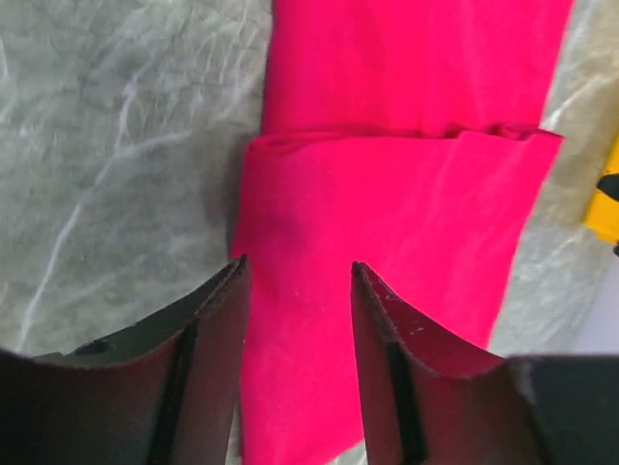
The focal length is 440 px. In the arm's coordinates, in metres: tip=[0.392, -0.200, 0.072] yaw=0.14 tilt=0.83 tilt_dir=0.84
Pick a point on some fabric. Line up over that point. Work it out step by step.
Fabric: at (400, 158)
Spot straight below the gripper: (218, 218)
Offset right in the image ≈ 0.093 m
Offset up in the image ≈ 0.016 m
Image right, in the arm's axes = (cos(yaw), sin(yaw)) = (cos(0.14), sin(0.14)) = (0.990, 0.140)
Image up, in the arm's axes = (-sin(yaw), cos(yaw)) = (-0.140, 0.990)
Move = offset right × image right + offset up × image up = 0.093 × (0.990, 0.140) + 0.016 × (-0.140, 0.990) = (0.090, 0.029) m
Goal = tip + move = (0.392, -0.200) + (0.090, 0.029) = (0.482, -0.171) m
Distance to move = √(0.090² + 0.029²) = 0.095 m
Lined up before moving (within 0.02 m)? 0.095 ≥ 0.02, so no
